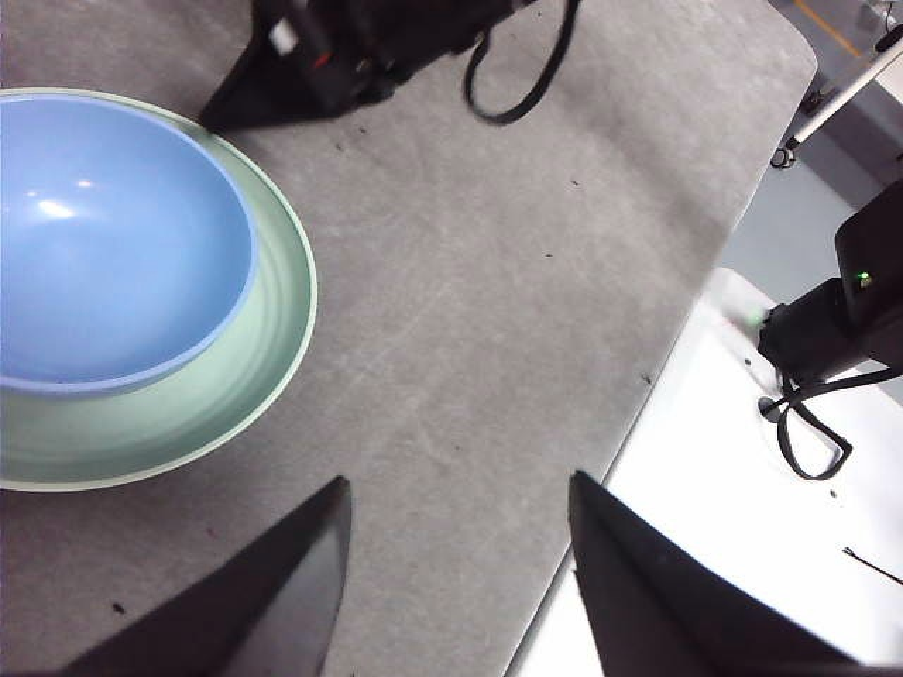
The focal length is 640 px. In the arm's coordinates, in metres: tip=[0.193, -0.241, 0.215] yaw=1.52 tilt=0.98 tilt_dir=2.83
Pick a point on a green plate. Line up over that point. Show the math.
Green plate: pixel (64, 444)
Going straight down, the gripper lands at: (306, 637)
Error right in the image: about -0.108 m
Error up in the image: about 0.064 m
Image right, in the arm's axes = (cos(yaw), sin(yaw)) = (cos(1.52), sin(1.52)) = (0.051, 0.999)
Image up, in the arm's axes = (-sin(yaw), cos(yaw)) = (-0.999, 0.051)
Move = error right * image right + error up * image up = -0.108 * (0.051, 0.999) + 0.064 * (-0.999, 0.051) = (-0.069, -0.105) m
Goal = tip + move = (0.193, -0.241) + (-0.069, -0.105) = (0.124, -0.346) m
Distance to move = sqrt((-0.069)^2 + (-0.105)^2) = 0.126 m
Lined up before the move (within 0.02 m)? 0.126 >= 0.02, so no
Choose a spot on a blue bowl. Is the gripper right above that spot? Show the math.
Blue bowl: pixel (130, 250)
Going straight down, the gripper lands at: (306, 637)
Error right in the image: about -0.106 m
Error up in the image: about 0.156 m
Image right, in the arm's axes = (cos(yaw), sin(yaw)) = (cos(1.52), sin(1.52)) = (0.051, 0.999)
Image up, in the arm's axes = (-sin(yaw), cos(yaw)) = (-0.999, 0.051)
Move = error right * image right + error up * image up = -0.106 * (0.051, 0.999) + 0.156 * (-0.999, 0.051) = (-0.161, -0.098) m
Goal = tip + move = (0.193, -0.241) + (-0.161, -0.098) = (0.032, -0.339) m
Distance to move = sqrt((-0.161)^2 + (-0.098)^2) = 0.188 m
Lined up (within 0.02 m)? 0.188 >= 0.02, so no
